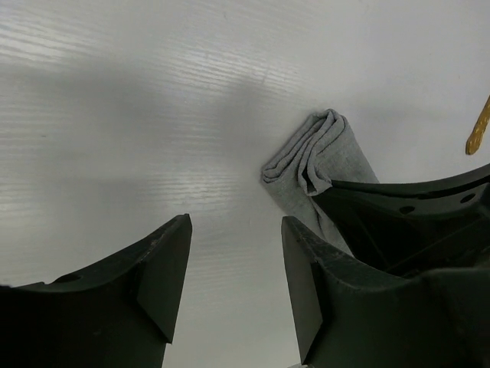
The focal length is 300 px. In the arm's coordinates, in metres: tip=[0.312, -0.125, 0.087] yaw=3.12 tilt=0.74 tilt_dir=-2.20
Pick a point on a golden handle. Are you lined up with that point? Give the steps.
Golden handle: at (473, 142)
Where the gripper would land if it went straight down: (188, 182)
Offset right in the picture ≈ 0.373 m
Offset up in the picture ≈ 0.003 m
Picture right, in the arm's axes = (cos(yaw), sin(yaw)) = (cos(3.12), sin(3.12)) = (-1.000, 0.022)
Picture up, in the arm's axes = (-sin(yaw), cos(yaw)) = (-0.022, -1.000)
Move = offset right * picture right + offset up * picture up = 0.373 * (-1.000, 0.022) + 0.003 * (-0.022, -1.000) = (-0.373, 0.005) m
Target = tip + move = (0.312, -0.125) + (-0.373, 0.005) = (-0.061, -0.120) m
Length of the move = sqrt((-0.373)^2 + 0.005^2) = 0.373 m
Lined up (within 0.02 m)? 0.373 >= 0.02, so no
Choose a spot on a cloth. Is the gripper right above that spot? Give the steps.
Cloth: at (322, 152)
Where the gripper would land if it went straight down: (188, 182)
Offset right in the picture ≈ 0.109 m
Offset up in the picture ≈ 0.014 m
Picture right, in the arm's axes = (cos(yaw), sin(yaw)) = (cos(3.12), sin(3.12)) = (-1.000, 0.022)
Picture up, in the arm's axes = (-sin(yaw), cos(yaw)) = (-0.022, -1.000)
Move = offset right * picture right + offset up * picture up = 0.109 * (-1.000, 0.022) + 0.014 * (-0.022, -1.000) = (-0.109, -0.012) m
Target = tip + move = (0.312, -0.125) + (-0.109, -0.012) = (0.203, -0.137) m
Length of the move = sqrt((-0.109)^2 + (-0.012)^2) = 0.110 m
Lined up (within 0.02 m)? 0.110 >= 0.02, so no
